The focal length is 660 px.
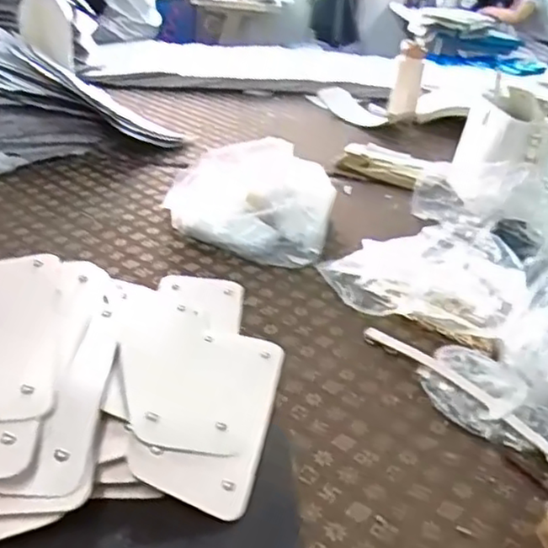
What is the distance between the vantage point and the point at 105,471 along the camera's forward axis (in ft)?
1.983

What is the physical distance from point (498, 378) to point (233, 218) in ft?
1.581

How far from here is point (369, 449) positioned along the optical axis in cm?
71.8

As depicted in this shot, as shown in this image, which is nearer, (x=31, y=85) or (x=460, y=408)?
(x=460, y=408)

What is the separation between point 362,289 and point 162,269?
305 mm

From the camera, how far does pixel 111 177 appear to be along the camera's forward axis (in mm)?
1286

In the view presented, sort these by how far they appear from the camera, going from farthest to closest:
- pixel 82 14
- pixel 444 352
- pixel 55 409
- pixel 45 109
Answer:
pixel 82 14 → pixel 45 109 → pixel 444 352 → pixel 55 409

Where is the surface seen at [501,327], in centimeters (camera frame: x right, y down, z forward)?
(27.1, 6.3, 78.3)

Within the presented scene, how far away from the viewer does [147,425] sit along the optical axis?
643 mm

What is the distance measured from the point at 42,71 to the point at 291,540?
1143 mm

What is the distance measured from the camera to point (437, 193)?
1.272 metres

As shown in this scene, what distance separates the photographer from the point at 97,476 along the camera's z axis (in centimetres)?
59.9

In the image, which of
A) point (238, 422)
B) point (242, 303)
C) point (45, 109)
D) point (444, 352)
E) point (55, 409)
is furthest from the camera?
point (45, 109)

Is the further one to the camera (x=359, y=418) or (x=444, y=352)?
(x=444, y=352)

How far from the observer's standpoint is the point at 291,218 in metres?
1.087

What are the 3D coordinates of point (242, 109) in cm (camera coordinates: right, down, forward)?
(-8.8, -45.2, 179.7)

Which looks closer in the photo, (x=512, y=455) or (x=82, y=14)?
(x=512, y=455)

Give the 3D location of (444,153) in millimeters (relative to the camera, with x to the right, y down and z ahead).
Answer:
(422, -297, 1612)

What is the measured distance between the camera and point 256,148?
45.52 inches

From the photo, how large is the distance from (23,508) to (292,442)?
277 mm

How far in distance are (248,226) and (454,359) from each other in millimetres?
404

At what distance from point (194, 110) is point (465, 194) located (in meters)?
0.824

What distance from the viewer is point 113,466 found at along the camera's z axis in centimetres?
60.9
